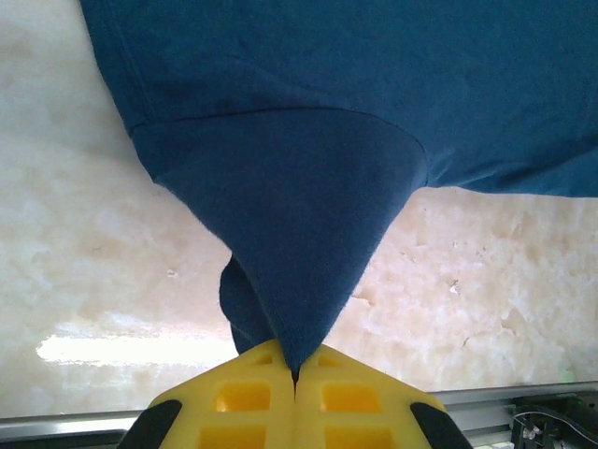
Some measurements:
What depth does the camera see pixel x=435, y=371 at? Give it in centimetres. ~34.9 cm
Looking at this photo, what's the depth of pixel x=100, y=402? Give it in centimetres. ~21.6 cm
Give me the direct distance from pixel x=237, y=420 to pixel x=230, y=382. Give it in centimetres. ~1.3 cm
Which one is closer up, pixel x=230, y=382 or pixel x=105, y=315? pixel x=230, y=382
Find which of pixel x=127, y=19 and pixel x=237, y=420 lies farther from the camera. pixel x=127, y=19
Does the gap between the lens and pixel x=34, y=271 exceed 40 cm? (yes/no) no
Measure the straight-line distance from pixel x=127, y=19 to pixel x=34, y=271. Give it in centimetres. ~14.7 cm
